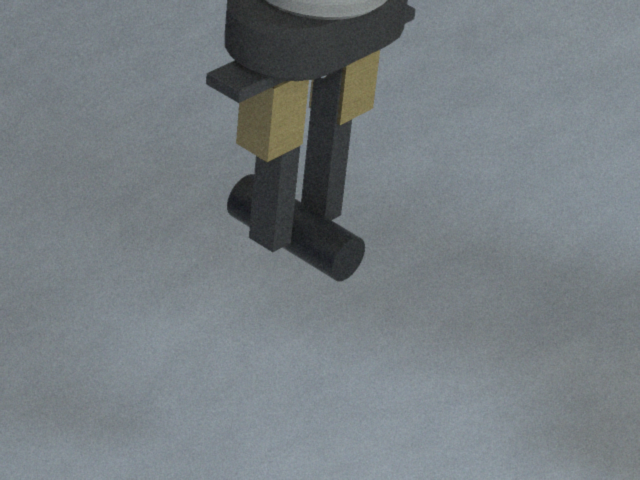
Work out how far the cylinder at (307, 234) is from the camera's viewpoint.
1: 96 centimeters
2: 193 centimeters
1
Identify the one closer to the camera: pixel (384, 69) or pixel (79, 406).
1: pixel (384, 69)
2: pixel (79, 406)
2
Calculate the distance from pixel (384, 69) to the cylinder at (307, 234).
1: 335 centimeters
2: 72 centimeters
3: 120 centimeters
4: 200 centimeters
2
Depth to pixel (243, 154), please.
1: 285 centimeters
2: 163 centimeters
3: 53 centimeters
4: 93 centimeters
2
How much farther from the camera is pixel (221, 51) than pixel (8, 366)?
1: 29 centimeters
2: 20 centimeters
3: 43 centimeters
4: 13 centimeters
3
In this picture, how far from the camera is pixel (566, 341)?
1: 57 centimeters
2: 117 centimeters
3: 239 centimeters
2
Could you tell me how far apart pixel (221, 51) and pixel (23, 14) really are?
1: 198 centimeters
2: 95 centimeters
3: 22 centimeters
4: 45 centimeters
4
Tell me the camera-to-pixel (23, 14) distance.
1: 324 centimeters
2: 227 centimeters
2
